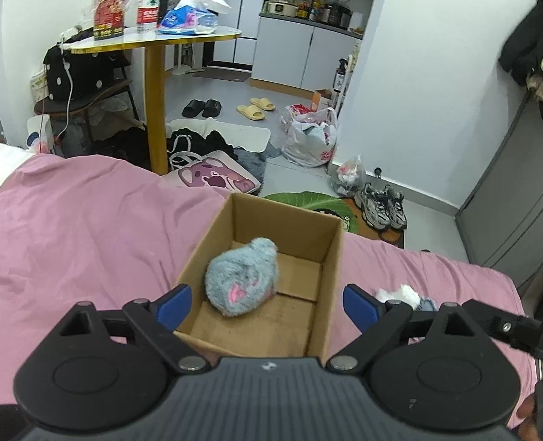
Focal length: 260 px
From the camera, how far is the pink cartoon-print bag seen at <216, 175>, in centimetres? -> 105.0 cm.
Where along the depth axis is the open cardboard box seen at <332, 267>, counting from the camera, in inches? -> 11.4 in.
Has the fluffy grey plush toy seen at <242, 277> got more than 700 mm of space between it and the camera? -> No.
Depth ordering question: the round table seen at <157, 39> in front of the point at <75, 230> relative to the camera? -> No.
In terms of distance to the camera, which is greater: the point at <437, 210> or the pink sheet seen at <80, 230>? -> The point at <437, 210>.
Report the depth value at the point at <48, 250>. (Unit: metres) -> 0.304 m.
